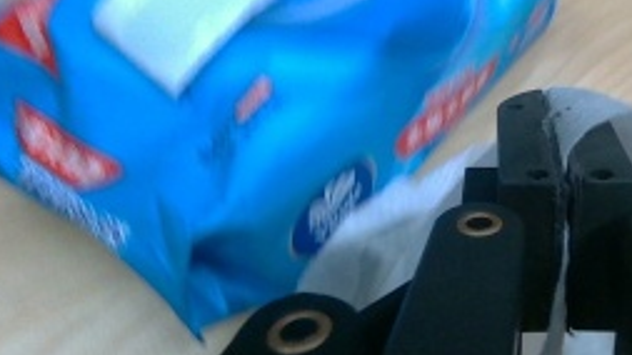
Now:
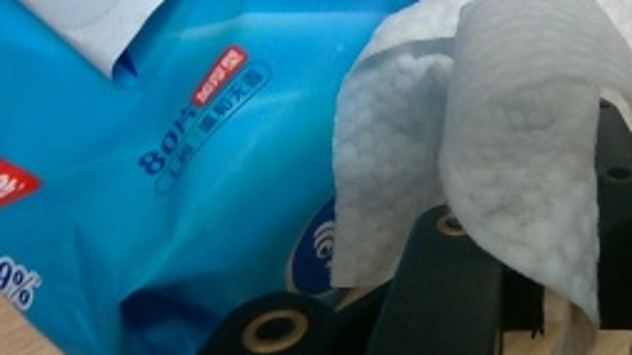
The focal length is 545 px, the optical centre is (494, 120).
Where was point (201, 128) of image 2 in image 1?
[241, 130]
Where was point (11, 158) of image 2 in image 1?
[101, 149]
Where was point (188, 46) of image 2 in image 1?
[229, 74]
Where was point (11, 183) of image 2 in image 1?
[100, 165]
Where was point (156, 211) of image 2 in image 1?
[212, 185]
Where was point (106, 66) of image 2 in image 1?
[172, 88]
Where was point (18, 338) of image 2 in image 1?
[68, 294]
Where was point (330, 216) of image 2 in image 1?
[322, 198]
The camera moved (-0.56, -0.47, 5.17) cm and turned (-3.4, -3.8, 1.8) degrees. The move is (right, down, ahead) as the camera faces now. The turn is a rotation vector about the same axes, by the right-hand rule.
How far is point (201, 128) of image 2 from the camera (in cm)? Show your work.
Same point in image 1: (241, 130)
Lens distortion: small
Corrected for the turn = (241, 130) rotated by (3.4, 3.8, -1.8) degrees = (284, 105)
Parallax in x = 284 - 201 = 83 px
Pixels from centre = 284 - 494 = -210 px
Depth = (focal length * move right - pixels from centre * move ahead) / parallax = (545 * (-0.56) - (-210) * 5.17) / 83 = (-305.2 - (-1085.7)) / 83 = 780.5 / 83 = 9.4 cm
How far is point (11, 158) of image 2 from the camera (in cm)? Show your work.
Same point in image 1: (101, 149)
Lens distortion: too large to triangulate
Estimated depth: about 10.3 cm
